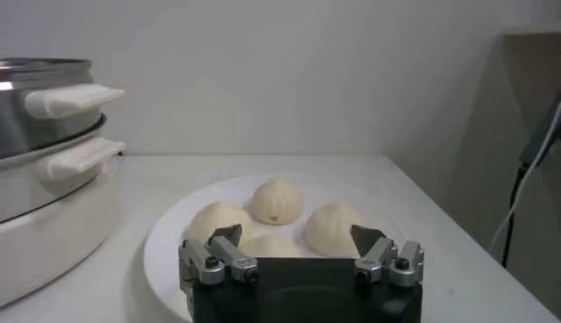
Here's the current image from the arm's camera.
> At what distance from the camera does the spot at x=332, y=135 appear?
It's 25.9 in away.
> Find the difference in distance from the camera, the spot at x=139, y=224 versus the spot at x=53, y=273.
About 4.4 in.
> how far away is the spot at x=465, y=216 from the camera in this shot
That's 30.2 in.
